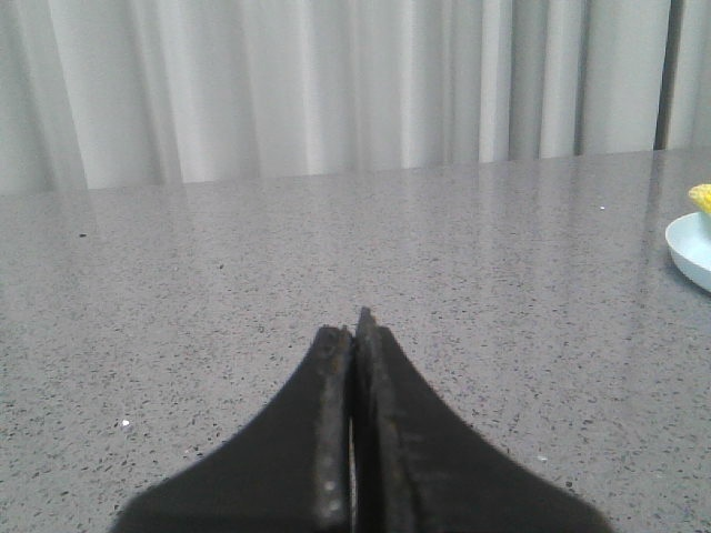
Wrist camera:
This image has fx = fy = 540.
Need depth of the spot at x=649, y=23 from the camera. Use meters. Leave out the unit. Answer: 0.720
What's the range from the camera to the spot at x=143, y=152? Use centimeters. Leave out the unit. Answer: 75.4
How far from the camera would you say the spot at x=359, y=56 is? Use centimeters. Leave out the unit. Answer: 72.9
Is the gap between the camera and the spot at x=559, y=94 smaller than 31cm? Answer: No
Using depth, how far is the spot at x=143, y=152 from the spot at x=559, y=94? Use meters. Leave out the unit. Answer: 0.573
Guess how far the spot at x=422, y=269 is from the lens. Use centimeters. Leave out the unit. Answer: 41.9
